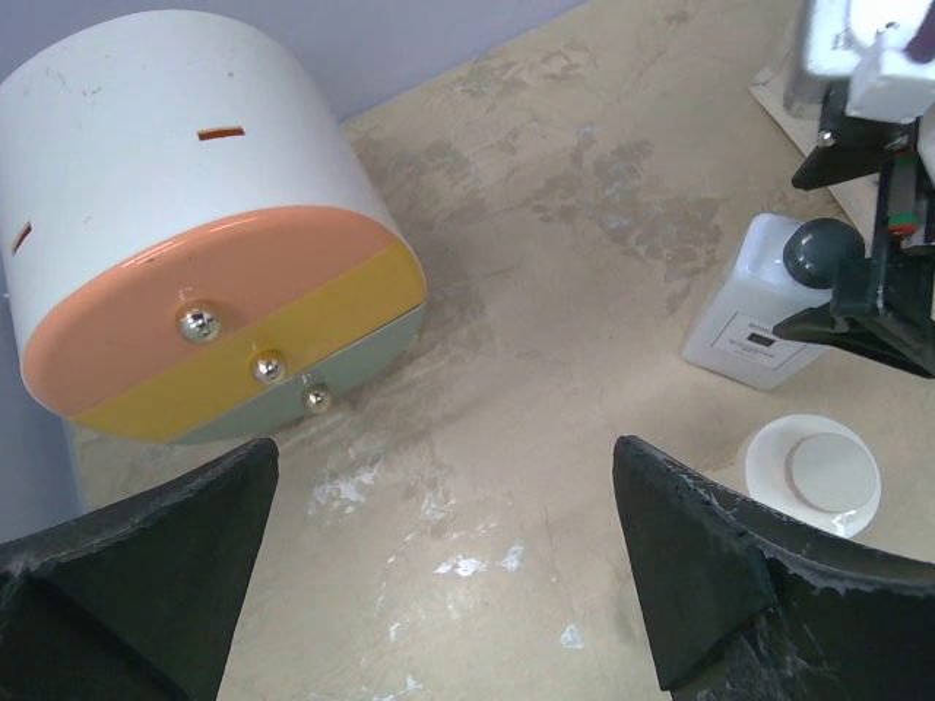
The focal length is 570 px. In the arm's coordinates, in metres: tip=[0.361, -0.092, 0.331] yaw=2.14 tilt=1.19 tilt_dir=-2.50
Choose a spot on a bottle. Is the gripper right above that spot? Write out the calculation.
Bottle: at (780, 273)
Spot straight below the gripper: (524, 525)
Gap right in the image ≈ 0.152 m
Gap up in the image ≈ 0.119 m
Image right, in the arm's axes = (cos(yaw), sin(yaw)) = (cos(2.14), sin(2.14)) = (-0.539, 0.842)
Image up, in the arm's axes = (-sin(yaw), cos(yaw)) = (-0.842, -0.539)
Move = gap right × image right + gap up × image up = 0.152 × (-0.539, 0.842) + 0.119 × (-0.842, -0.539) = (-0.182, 0.064) m
New position = tip + move = (0.361, -0.092) + (-0.182, 0.064) = (0.179, -0.028) m
Distance to move = √((-0.182)² + 0.064²) = 0.193 m
Lined up (within 0.02 m)? 0.193 ≥ 0.02, so no
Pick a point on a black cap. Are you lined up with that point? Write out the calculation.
Black cap: at (820, 244)
Spot straight below the gripper: (524, 525)
Gap right in the image ≈ 0.167 m
Gap up in the image ≈ 0.125 m
Image right, in the arm's axes = (cos(yaw), sin(yaw)) = (cos(2.14), sin(2.14)) = (-0.539, 0.842)
Image up, in the arm's axes = (-sin(yaw), cos(yaw)) = (-0.842, -0.539)
Move = gap right × image right + gap up × image up = 0.167 × (-0.539, 0.842) + 0.125 × (-0.842, -0.539) = (-0.195, 0.073) m
New position = tip + move = (0.361, -0.092) + (-0.195, 0.073) = (0.166, -0.019) m
Distance to move = √((-0.195)² + 0.073²) = 0.208 m
Lined up (within 0.02 m)? 0.208 ≥ 0.02, so no
